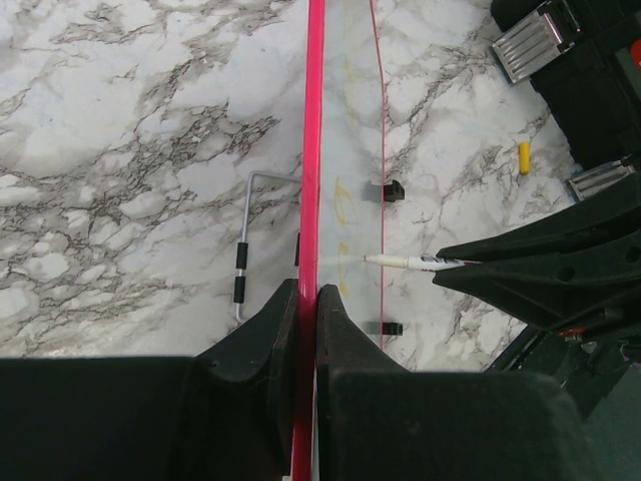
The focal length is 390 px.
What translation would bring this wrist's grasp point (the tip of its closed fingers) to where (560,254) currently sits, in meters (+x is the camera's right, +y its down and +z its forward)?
(0.136, -0.014, 0.063)

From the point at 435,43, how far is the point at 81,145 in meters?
0.439

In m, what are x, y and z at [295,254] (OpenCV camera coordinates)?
(-0.028, 0.009, 0.410)

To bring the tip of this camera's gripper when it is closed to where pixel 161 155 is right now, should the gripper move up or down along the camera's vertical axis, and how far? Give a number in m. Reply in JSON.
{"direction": "up", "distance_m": 0.105}

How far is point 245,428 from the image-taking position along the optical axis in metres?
0.050

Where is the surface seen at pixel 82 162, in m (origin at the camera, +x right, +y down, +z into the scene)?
(-0.219, -0.075, 0.353)

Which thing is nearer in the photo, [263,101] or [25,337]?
[25,337]

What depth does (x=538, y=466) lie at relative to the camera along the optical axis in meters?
0.030

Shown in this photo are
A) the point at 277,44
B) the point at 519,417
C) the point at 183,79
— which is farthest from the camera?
the point at 277,44

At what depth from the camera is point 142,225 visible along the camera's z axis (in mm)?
363

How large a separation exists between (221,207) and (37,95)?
18.9 cm

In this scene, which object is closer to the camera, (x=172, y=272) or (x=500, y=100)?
(x=172, y=272)

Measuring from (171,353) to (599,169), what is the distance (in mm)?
574

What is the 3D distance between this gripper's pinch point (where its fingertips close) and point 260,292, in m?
0.251

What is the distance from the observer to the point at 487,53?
0.545 meters

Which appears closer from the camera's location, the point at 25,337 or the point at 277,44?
the point at 25,337

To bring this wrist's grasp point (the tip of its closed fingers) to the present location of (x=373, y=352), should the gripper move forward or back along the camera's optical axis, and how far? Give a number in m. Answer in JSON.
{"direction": "back", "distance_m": 0.065}

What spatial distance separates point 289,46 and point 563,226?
1.162 feet

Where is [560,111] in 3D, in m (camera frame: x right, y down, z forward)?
(0.341, -0.192, 0.558)

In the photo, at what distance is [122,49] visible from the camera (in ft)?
1.243

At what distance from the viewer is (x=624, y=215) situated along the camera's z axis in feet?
0.628

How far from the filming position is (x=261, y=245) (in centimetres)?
39.9

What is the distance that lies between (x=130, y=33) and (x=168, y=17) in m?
0.043

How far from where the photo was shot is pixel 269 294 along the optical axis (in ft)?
1.296

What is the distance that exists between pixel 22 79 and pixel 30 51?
0.093 ft

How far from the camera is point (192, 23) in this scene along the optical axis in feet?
1.333

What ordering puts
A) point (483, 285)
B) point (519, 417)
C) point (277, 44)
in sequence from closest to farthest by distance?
point (519, 417), point (483, 285), point (277, 44)
